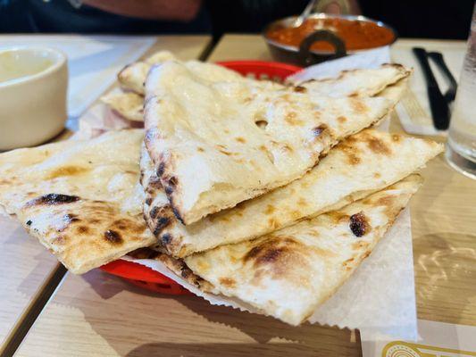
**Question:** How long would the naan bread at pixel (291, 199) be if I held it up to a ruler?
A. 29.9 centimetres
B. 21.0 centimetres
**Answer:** B

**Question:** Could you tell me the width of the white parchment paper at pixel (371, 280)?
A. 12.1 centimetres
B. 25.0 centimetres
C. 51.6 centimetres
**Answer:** B

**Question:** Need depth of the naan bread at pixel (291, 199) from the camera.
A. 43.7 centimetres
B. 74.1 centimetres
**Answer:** A

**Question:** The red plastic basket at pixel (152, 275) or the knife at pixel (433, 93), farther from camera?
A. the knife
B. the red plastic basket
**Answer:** A

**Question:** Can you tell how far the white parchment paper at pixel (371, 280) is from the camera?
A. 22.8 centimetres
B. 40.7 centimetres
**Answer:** B

